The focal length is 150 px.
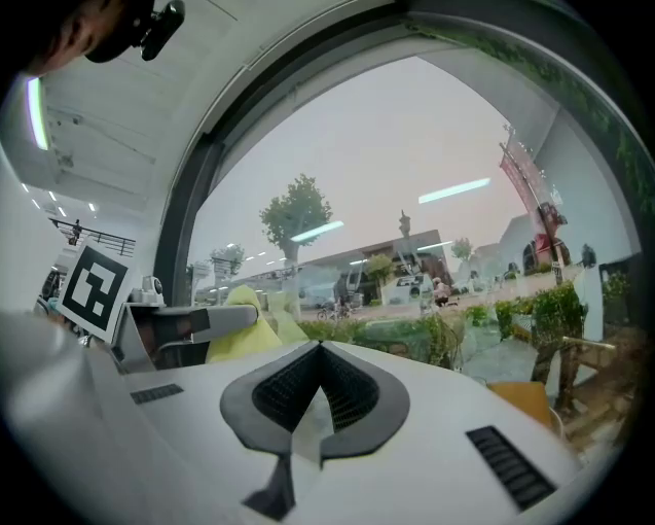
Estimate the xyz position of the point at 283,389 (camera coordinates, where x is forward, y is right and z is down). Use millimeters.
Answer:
(103, -36, 104)

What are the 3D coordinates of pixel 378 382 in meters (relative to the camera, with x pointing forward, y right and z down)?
(0.100, 0.040, 0.093)

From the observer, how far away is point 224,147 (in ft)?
3.288

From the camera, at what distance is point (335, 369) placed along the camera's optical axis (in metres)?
0.112

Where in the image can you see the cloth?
[245, 342]

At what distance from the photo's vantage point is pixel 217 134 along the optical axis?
2.916 feet

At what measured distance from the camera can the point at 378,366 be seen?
0.355 ft

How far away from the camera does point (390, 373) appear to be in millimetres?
104

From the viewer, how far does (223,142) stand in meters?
0.970

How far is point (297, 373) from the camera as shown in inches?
4.29

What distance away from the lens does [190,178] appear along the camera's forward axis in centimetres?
78.1
